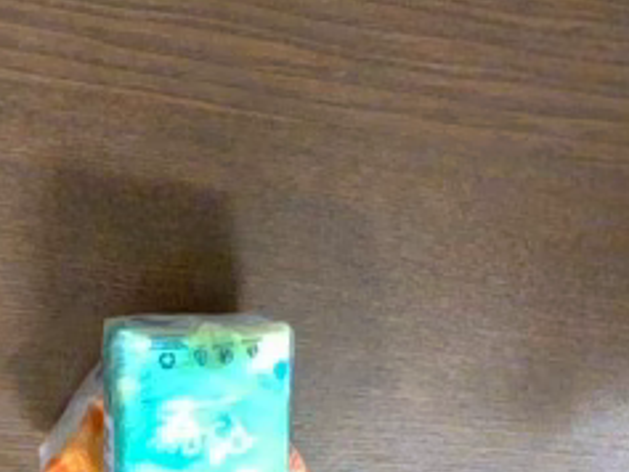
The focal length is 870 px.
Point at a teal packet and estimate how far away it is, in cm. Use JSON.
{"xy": [197, 367], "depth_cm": 23.8}
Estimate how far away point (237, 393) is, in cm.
24.1
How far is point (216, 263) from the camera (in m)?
0.280
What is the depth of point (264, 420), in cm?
24.5
